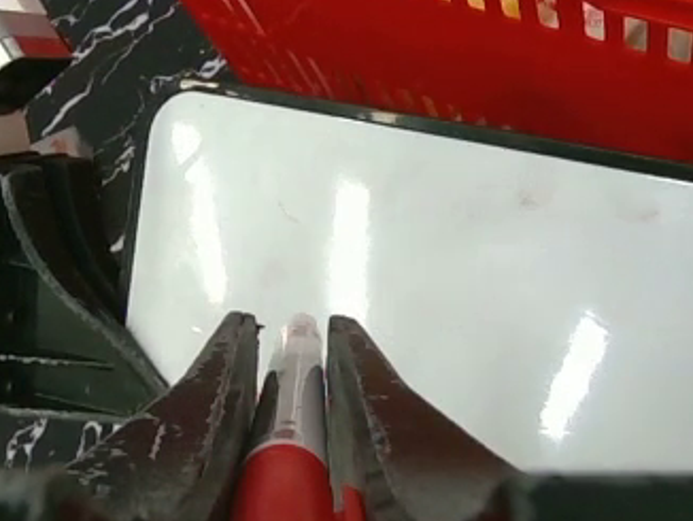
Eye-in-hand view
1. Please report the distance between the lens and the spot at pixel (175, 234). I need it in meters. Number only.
0.328
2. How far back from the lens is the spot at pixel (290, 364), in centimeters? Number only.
13.5
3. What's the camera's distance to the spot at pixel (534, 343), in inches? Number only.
11.0
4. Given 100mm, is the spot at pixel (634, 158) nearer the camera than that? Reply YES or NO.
NO
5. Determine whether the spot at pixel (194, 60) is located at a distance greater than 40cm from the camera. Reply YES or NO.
YES
